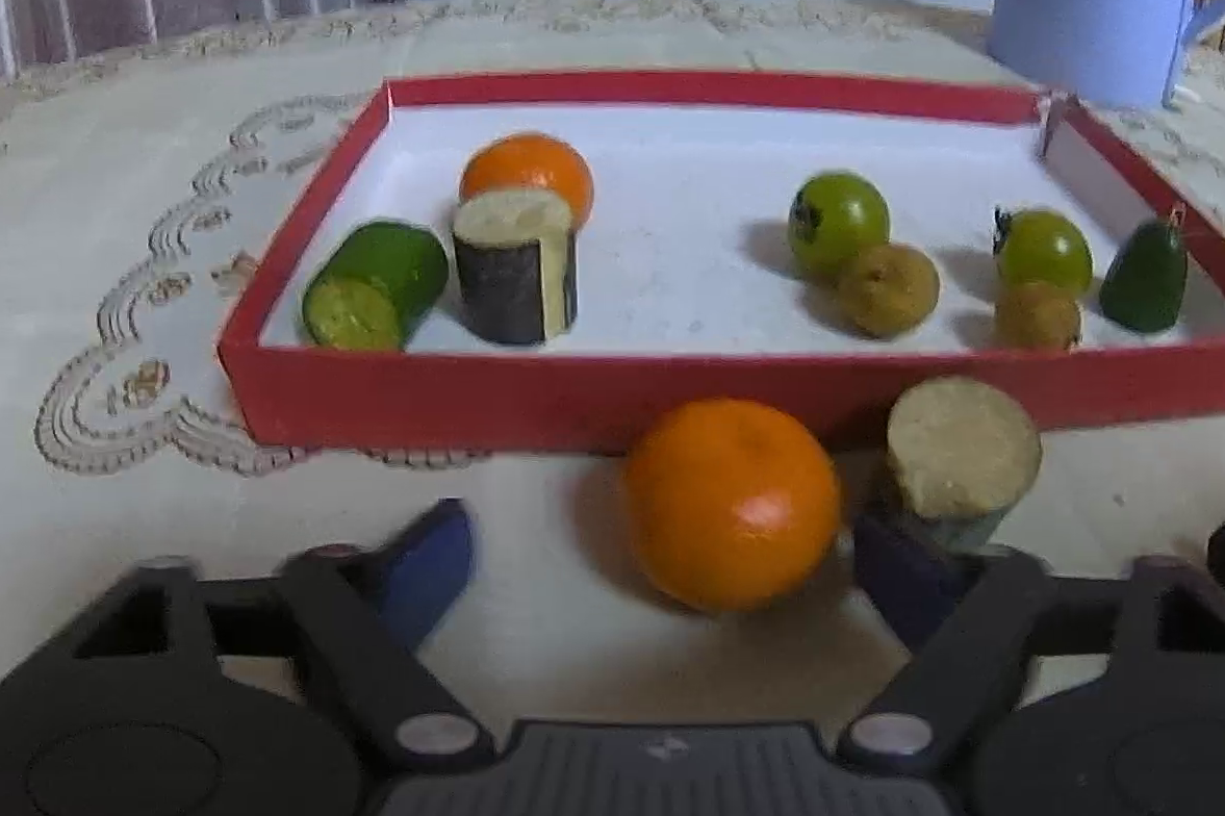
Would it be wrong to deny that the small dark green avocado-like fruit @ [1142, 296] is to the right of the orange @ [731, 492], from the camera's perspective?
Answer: Yes.
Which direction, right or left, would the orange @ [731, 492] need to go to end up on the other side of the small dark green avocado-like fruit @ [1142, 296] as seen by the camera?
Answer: Right.
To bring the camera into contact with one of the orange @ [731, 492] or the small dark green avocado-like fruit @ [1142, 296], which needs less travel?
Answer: The orange.
